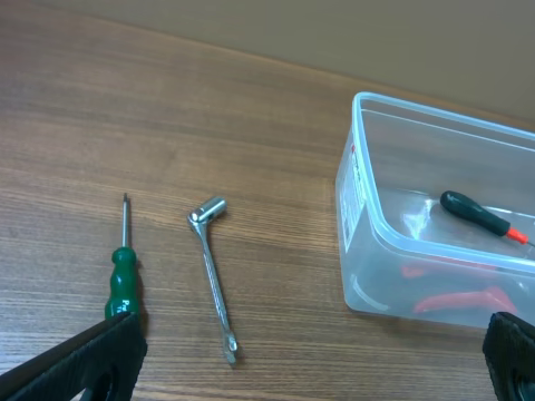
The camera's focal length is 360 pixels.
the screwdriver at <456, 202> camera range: 38.7 cm
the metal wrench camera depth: 29.5 cm
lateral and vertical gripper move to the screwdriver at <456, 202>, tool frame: right 14.9 cm, down 9.8 cm
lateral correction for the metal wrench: left 9.4 cm
